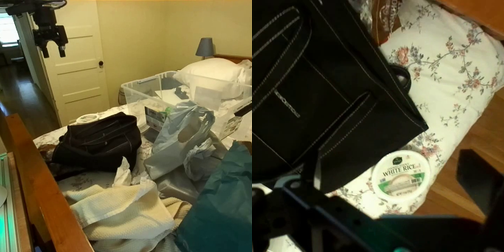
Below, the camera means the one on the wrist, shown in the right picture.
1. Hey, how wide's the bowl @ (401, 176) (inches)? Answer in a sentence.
The real width of the bowl @ (401, 176) is roughly 5.3 in.
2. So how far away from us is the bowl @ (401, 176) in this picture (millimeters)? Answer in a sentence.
In this image, the depth of the bowl @ (401, 176) is roughly 596 mm.
